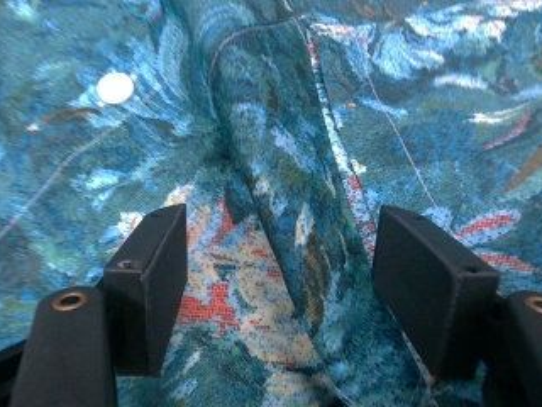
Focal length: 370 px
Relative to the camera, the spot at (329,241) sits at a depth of 11.6 cm.
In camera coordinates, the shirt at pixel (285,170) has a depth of 12.3 cm.
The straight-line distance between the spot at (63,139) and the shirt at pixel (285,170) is 7.7 cm.
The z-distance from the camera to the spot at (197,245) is 11.5 cm.
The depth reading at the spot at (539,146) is 13.8 cm.
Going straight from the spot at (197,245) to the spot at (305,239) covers 3.4 cm.
